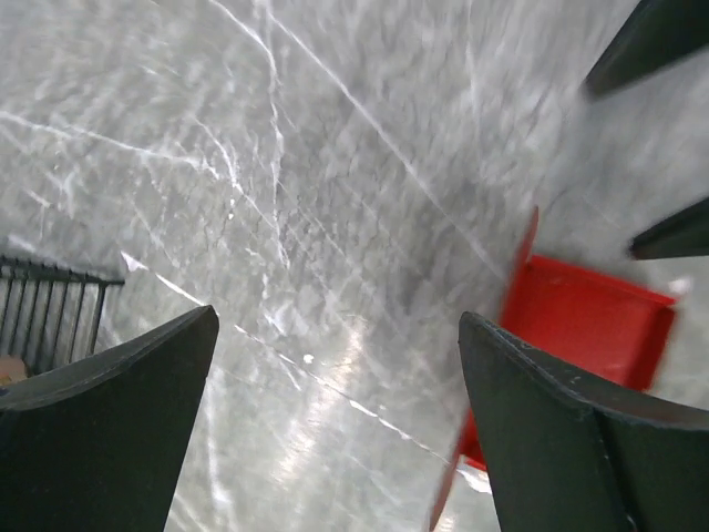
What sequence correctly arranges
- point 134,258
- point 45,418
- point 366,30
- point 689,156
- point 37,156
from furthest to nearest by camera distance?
point 37,156, point 134,258, point 366,30, point 689,156, point 45,418

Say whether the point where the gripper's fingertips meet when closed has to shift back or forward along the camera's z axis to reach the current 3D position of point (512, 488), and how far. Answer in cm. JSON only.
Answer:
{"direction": "back", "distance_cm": 5.1}

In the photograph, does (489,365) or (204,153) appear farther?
(204,153)

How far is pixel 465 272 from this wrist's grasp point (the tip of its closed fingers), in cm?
16.5

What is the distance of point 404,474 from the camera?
0.956 ft

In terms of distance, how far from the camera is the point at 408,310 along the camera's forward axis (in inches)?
11.72

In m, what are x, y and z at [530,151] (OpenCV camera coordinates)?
(0.118, -0.079, 0.289)

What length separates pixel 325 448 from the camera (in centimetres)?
30.3

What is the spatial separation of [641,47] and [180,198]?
0.997 feet

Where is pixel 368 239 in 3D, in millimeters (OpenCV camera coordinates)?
(11, -20, 306)

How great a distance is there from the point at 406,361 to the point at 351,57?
0.22 metres

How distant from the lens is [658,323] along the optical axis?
0.858 feet

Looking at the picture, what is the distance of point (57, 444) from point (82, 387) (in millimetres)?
12

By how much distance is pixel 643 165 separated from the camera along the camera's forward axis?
275 mm

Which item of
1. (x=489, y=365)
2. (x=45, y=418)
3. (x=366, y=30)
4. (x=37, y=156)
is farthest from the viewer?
(x=37, y=156)

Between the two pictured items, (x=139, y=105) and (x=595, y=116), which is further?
(x=139, y=105)

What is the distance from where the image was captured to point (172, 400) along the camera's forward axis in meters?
0.12

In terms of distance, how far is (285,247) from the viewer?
31.8cm

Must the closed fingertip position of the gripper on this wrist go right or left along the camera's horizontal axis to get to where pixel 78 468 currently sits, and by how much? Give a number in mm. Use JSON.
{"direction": "left", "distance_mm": 43}

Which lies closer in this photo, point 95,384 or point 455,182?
point 95,384

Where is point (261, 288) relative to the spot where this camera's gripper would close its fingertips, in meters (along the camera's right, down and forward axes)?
(-0.061, -0.003, 0.170)

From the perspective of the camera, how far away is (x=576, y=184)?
28.2 centimetres

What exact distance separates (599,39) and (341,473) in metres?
0.34

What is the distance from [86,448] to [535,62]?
0.32 m

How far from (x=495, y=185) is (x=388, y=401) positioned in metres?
0.16

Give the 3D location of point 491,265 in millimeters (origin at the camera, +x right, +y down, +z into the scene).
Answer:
(92, -2, 289)

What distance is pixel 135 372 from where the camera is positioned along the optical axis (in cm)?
9.6
